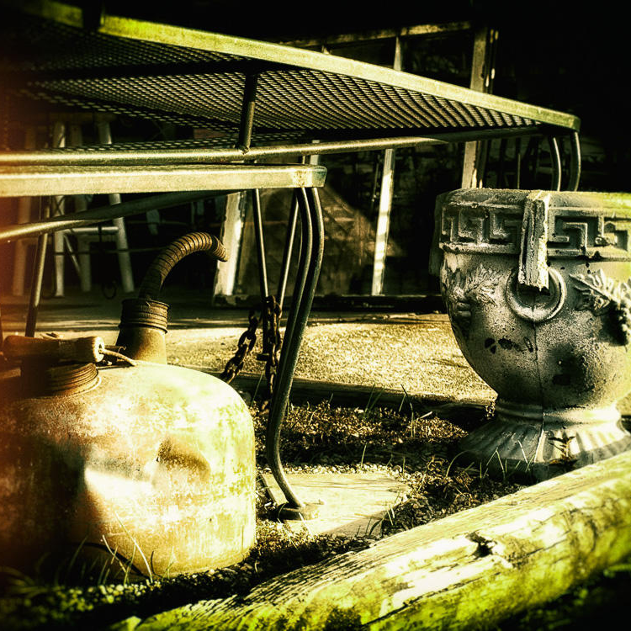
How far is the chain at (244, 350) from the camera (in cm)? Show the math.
Endpoints: (272, 296), (230, 383)
Physical size ≈ 17.5 cm
Apparent size = √((272 − 230)² + (383 − 296)²) = 97 px
Focal length ≈ 1460 px
Distance = focal length × physical size / apparent size = 1460 × 17.5 / 97 = 263.4 cm
